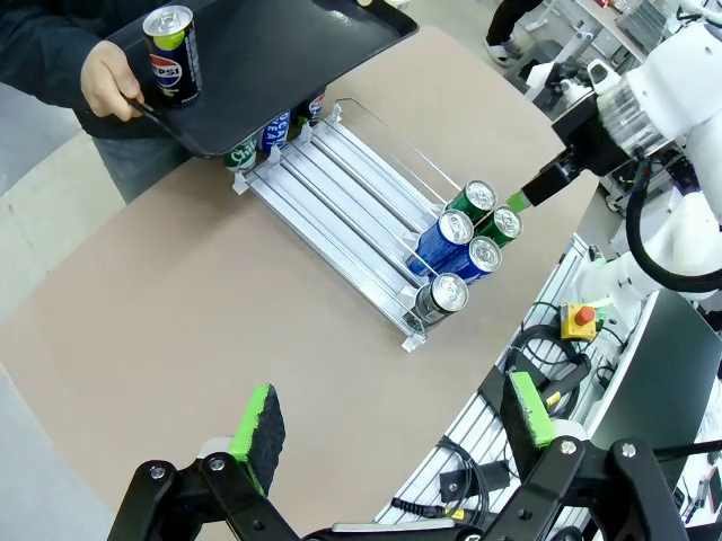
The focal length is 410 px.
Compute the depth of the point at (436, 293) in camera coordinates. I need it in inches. Around 20.3 in.
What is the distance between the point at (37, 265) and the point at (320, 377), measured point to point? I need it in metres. Around 1.411 m.
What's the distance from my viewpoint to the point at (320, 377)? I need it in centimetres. Around 56.5 cm.
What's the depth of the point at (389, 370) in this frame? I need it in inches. Around 23.4 in.
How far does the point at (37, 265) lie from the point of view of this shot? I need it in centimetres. Around 125.6 cm.
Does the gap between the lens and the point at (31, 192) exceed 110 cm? Yes.
